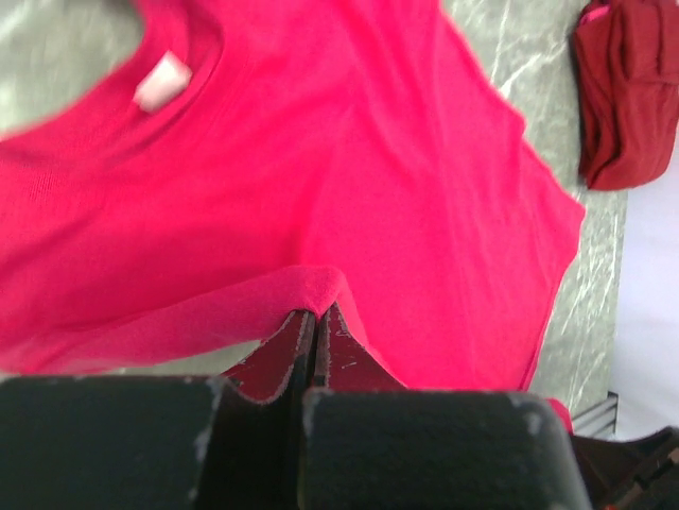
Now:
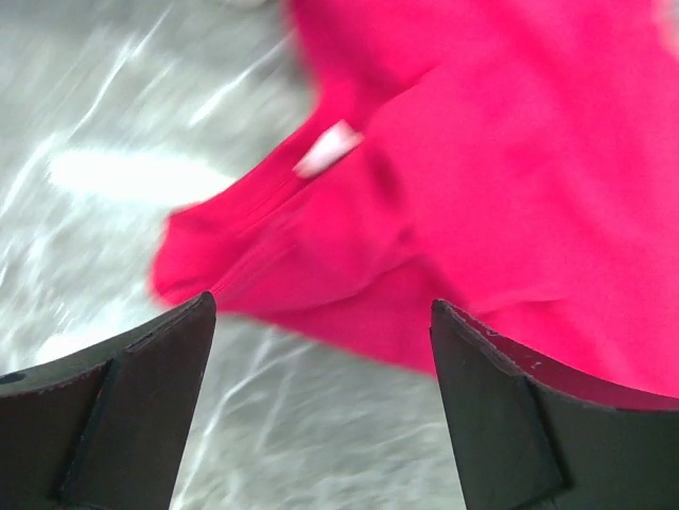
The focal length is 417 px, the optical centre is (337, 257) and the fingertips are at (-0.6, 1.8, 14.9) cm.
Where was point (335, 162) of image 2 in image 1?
[174, 97]
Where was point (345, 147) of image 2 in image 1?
[179, 81]
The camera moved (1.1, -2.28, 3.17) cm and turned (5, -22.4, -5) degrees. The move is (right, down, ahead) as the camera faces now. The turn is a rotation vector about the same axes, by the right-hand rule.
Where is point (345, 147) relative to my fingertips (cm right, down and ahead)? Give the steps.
Same point in image 1: (179, 81)
Lens distortion: small, but the point shifts too little to triangulate reliably
Depth by eye ≈ 22.2 cm
Right of the camera = (x - centre x) · depth / focal length = (345 - 337) · 22.2 / 417 = 0.4 cm
Down from the camera = (y - centre y) · depth / focal length = (147 - 257) · 22.2 / 417 = -5.9 cm
From the fingertips = (right, down, depth) - fingertips = (0.4, -5.9, 22.2) - (-0.6, 1.8, 14.9) = (1.0, -7.7, 7.3) cm
Between the fingers? no
